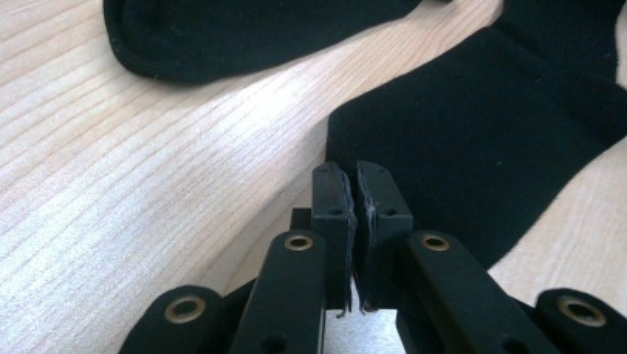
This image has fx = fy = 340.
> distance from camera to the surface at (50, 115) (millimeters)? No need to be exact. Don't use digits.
One hundred ten millimetres.
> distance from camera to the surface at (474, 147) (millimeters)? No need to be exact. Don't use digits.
One hundred thirty-seven millimetres.
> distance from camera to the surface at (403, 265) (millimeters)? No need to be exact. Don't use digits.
Seventy-four millimetres.
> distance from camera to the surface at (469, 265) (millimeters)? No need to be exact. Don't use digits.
Sixty-five millimetres.
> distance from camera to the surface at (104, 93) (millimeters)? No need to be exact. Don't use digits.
One hundred seventeen millimetres.
